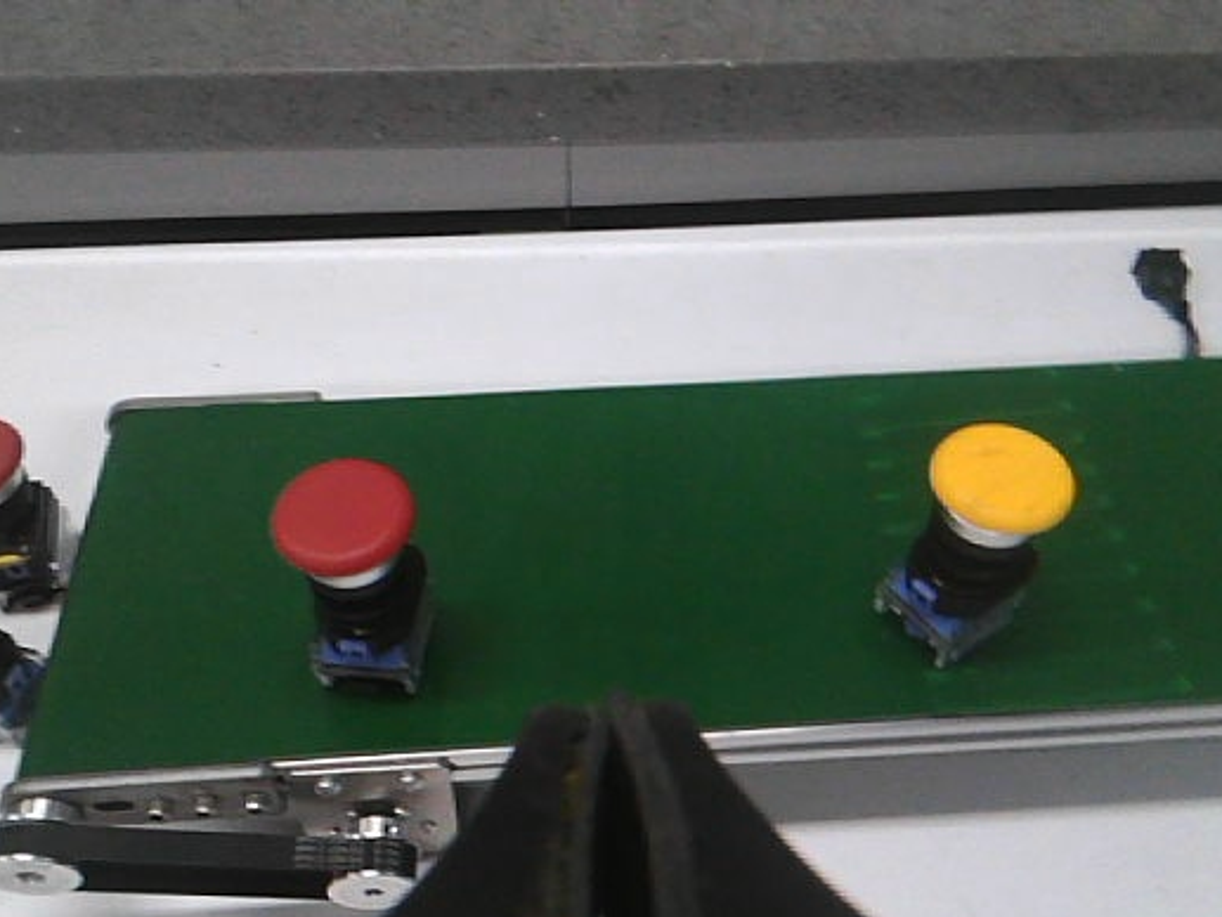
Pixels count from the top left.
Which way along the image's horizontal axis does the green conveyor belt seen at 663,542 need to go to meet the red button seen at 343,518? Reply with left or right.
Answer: left
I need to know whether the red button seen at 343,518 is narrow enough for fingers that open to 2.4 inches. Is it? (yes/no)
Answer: Yes.
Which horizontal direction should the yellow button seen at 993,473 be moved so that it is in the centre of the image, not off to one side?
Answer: left
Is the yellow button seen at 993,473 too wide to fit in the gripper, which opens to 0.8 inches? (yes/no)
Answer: Yes.
